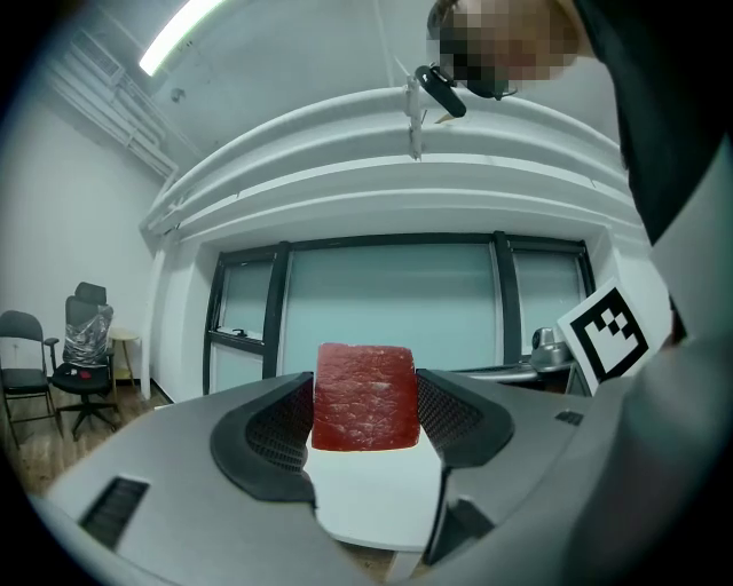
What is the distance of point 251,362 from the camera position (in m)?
1.299

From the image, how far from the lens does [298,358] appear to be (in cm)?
122.6

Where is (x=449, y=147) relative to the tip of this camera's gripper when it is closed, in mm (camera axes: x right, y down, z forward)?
(402, -773, 553)

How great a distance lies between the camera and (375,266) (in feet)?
4.097

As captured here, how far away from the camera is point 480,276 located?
42.28 inches

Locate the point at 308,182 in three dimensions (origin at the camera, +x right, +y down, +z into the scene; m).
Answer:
(-0.383, -0.717, 0.995)

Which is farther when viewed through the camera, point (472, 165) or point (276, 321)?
point (276, 321)

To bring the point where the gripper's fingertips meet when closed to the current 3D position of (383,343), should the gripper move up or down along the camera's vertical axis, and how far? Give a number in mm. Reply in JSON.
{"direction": "down", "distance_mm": 299}

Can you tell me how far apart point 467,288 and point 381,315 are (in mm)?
616

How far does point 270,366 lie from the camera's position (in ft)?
3.811

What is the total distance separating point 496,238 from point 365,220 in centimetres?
90.8

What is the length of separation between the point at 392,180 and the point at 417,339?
1.025 metres

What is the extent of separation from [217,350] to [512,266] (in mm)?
2690

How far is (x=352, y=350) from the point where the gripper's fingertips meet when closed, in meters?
0.027

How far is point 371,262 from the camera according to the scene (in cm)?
125.9

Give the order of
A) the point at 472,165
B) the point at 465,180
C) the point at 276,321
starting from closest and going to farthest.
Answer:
1. the point at 472,165
2. the point at 465,180
3. the point at 276,321

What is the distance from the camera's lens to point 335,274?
4.271 ft

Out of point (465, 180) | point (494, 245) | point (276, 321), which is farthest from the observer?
point (276, 321)

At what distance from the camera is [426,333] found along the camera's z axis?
1.080 m

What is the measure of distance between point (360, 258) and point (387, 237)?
0.837 ft

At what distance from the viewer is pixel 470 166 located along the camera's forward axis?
0.777m

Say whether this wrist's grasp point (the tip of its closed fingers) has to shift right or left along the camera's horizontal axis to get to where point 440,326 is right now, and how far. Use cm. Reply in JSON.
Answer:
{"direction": "right", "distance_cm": 47.1}

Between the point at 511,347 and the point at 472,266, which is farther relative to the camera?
the point at 472,266

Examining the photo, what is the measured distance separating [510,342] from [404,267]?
0.860 metres

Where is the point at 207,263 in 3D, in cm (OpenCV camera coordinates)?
(-164.4, -28.6, 140.4)

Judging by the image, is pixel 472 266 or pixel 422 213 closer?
pixel 422 213

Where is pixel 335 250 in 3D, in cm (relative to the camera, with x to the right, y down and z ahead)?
(-25.6, -33.1, 134.5)
